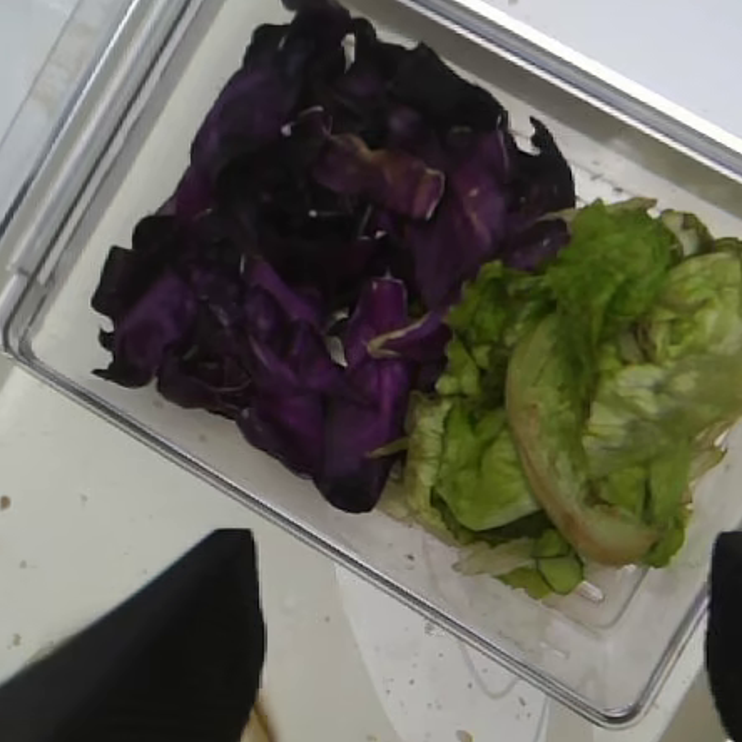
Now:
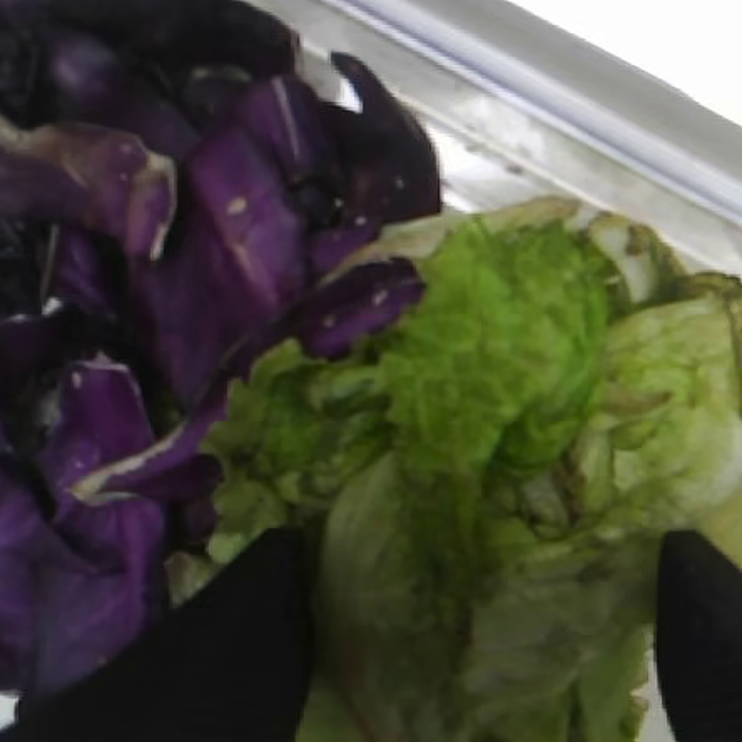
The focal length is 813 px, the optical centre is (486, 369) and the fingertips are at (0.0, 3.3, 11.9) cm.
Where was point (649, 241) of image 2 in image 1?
[694, 222]
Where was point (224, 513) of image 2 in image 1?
[451, 359]
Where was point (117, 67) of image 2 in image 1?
[421, 122]
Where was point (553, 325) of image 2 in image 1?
[643, 241]
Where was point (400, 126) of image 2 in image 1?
[558, 161]
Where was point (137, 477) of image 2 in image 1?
[401, 342]
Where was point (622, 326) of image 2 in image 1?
[678, 267]
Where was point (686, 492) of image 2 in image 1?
[712, 348]
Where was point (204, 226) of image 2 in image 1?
[453, 204]
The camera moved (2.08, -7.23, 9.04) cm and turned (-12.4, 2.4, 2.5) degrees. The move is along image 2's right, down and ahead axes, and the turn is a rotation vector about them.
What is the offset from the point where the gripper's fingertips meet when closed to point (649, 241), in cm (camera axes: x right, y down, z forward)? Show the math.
In image 1: (694, 222)
Lens distortion: small
Without the rotation = (694, 222) rotated by (12.4, -2.4, -2.5) degrees = (660, 23)
Parallax in y = 23 - 241 = -218 px
Pixels from centre = 23 - 369 = -346 px
Depth = (focal length * move down - pixels from centre * move ahead) / parallax = (813 * (-7.23) - (-346) * 9.04) / (-218) = (-5877.99 - (-3127.84)) / (-218) = -2750.15 / (-218) = 12.6 cm
Right of the camera = (x - centre x) * depth / focal length = (649 - 486) * 12.6 / 813 = 2.5 cm
Down from the camera = (y - centre y) * depth / focal length = (241 - 369) * 12.6 / 813 = -2.0 cm
Offset = (right, down, depth) - fingertips = (2.5, -2.0, 12.6) - (0.0, 3.3, 11.9) = (2.5, -5.3, 0.7) cm
Between the fingers? no
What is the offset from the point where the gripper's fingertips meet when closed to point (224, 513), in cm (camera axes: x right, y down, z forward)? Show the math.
In image 1: (451, 359)
Lens distortion: small
Without the rotation = (451, 359) rotated by (12.4, -2.4, -2.5) degrees = (411, 182)
Parallax in y = 182 - 513 = -331 px
Pixels from centre = 182 - 369 = -187 px
Depth = (focal length * move down - pixels from centre * move ahead) / parallax = (813 * (-7.23) - (-187) * 9.04) / (-331) = (-5877.99 - (-1690.48)) / (-331) = -4187.51 / (-331) = 12.7 cm
Right of the camera = (x - centre x) * depth / focal length = (224 - 486) * 12.7 / 813 = -4.1 cm
Down from the camera = (y - centre y) * depth / focal length = (513 - 369) * 12.7 / 813 = 2.2 cm
Offset = (right, down, depth) - fingertips = (-4.1, 2.2, 12.7) - (0.0, 3.3, 11.9) = (-4.1, -1.1, 0.8) cm
Between the fingers? maybe
